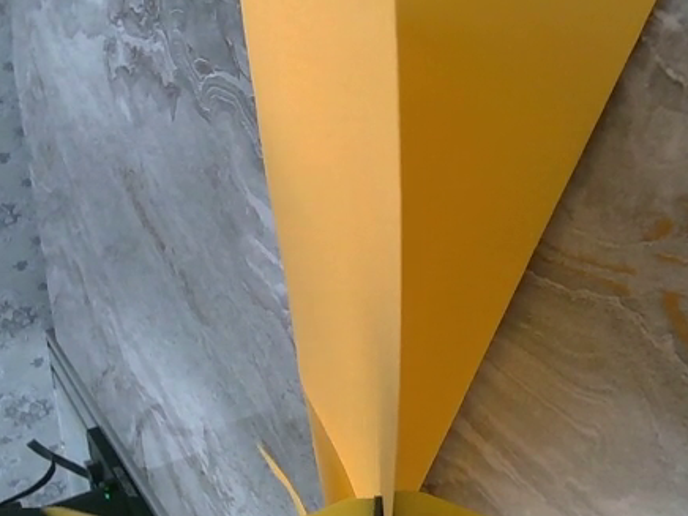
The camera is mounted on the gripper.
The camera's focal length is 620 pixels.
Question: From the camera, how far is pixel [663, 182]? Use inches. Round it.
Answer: 4 in

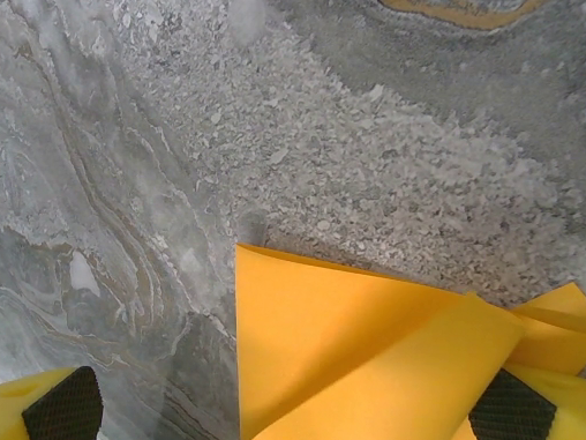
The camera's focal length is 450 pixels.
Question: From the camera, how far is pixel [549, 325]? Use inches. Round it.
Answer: 3 in

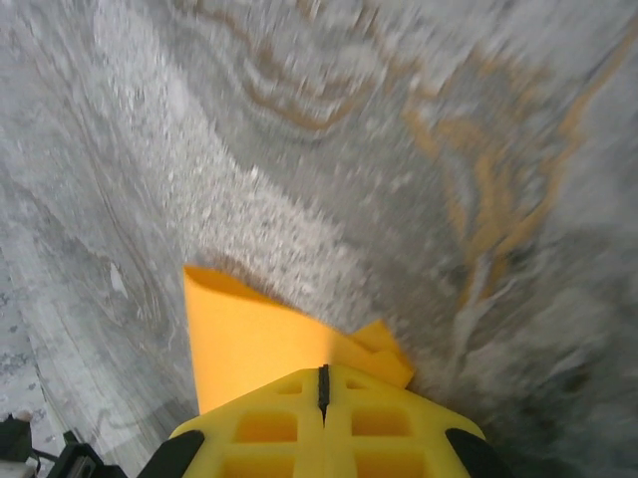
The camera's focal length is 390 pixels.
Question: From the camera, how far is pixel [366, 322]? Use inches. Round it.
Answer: 3 in

